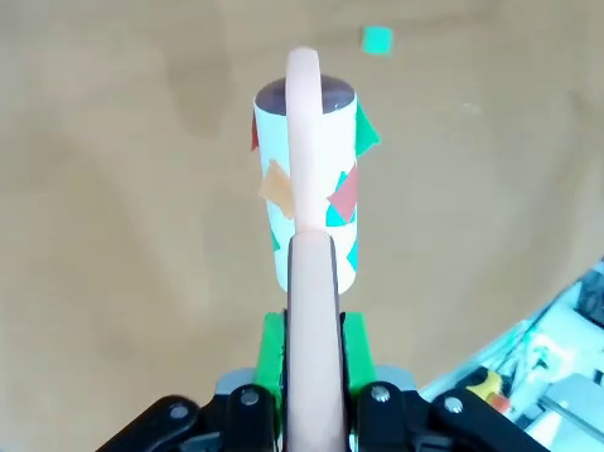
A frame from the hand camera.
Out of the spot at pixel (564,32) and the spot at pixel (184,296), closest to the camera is the spot at pixel (184,296).
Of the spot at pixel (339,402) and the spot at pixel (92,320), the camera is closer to the spot at pixel (339,402).
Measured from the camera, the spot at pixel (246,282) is 400 mm away.
